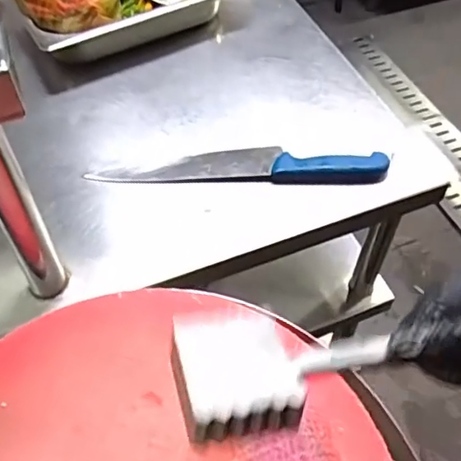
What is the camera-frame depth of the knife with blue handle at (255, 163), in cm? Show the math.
Edge pixels: (83, 174), (383, 178)
True size across the view ≈ 37.0 cm
Apparent size = √((383 − 83)² + (178 − 174)²) = 300 px
Focal length ≈ 550 px
Distance from the camera = focal length × true size / apparent size = 550 × 37.0 / 300 = 67.8 cm
